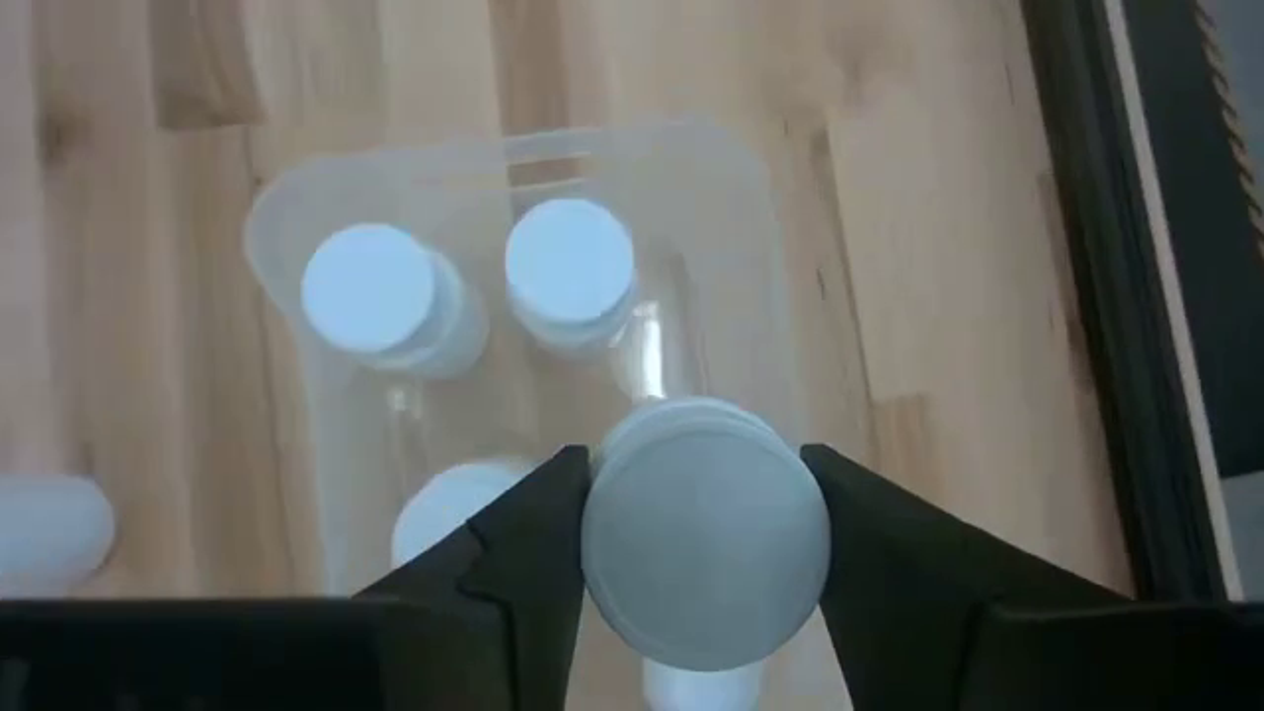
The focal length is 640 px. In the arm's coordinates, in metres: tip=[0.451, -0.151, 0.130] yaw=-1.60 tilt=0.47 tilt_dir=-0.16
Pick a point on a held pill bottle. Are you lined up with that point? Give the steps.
Held pill bottle: pixel (706, 532)
Where the gripper would land: (696, 469)
Error right in the image ≈ -0.002 m
Error up in the image ≈ -0.007 m
Image right, in the arm's axes = (cos(yaw), sin(yaw)) = (cos(-1.60), sin(-1.60)) = (-0.029, -1.000)
Image up, in the arm's axes = (-sin(yaw), cos(yaw)) = (1.000, -0.029)
Move = error right × image right + error up × image up = -0.002 × (-0.029, -1.000) + (-0.007) × (1.000, -0.029) = (-0.007, 0.002) m
Goal = tip + move = (0.451, -0.151) + (-0.007, 0.002) = (0.444, -0.149) m
Distance to move = √((-0.007)² + 0.002²) = 0.007 m
Lined up (within 0.02 m)? 0.007 < 0.02, so yes
